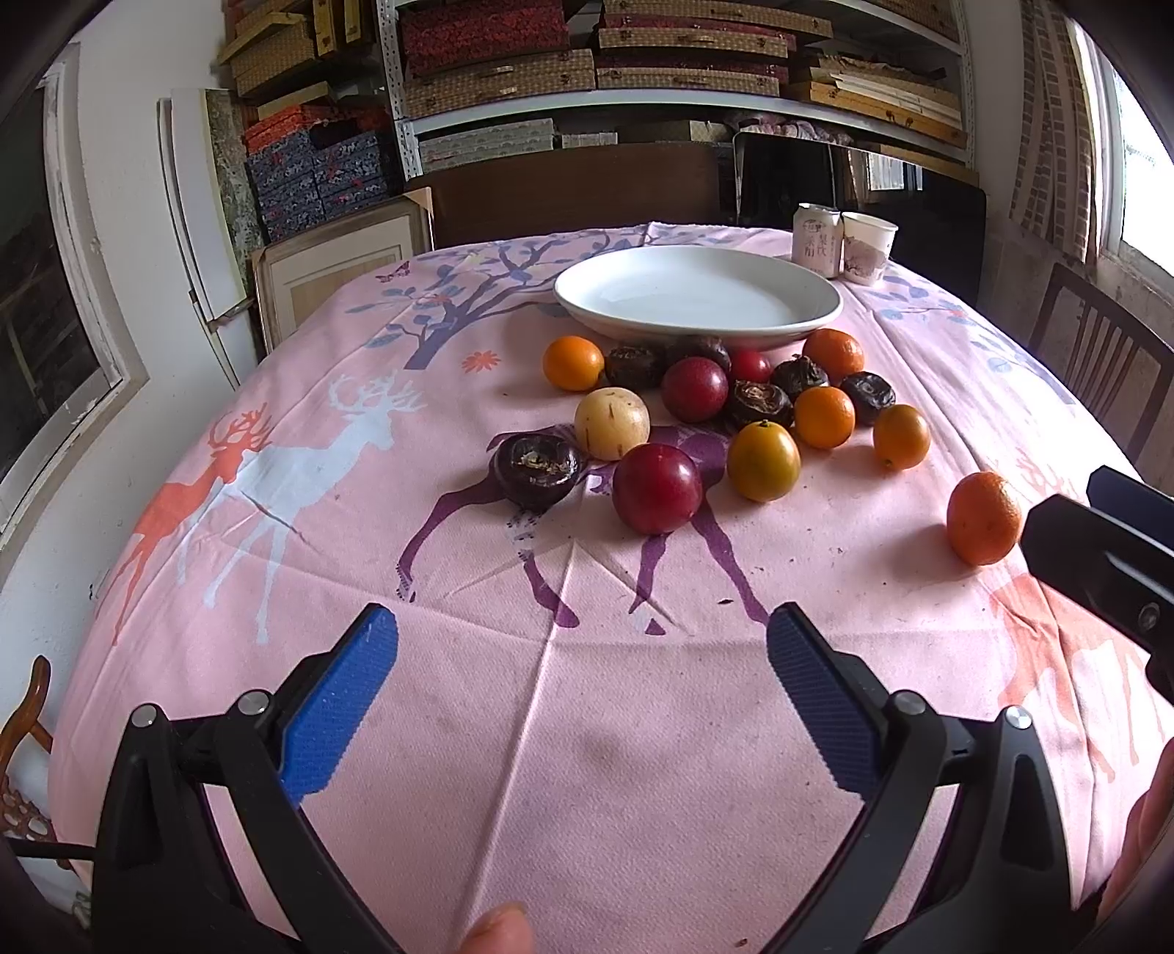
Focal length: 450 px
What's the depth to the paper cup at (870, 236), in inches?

It's about 15.4 inches away.

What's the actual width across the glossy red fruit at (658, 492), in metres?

It's about 0.040 metres across.

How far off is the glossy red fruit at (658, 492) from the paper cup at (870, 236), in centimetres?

Around 47.1 centimetres.

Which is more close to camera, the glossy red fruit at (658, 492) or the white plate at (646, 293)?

Going with the glossy red fruit.

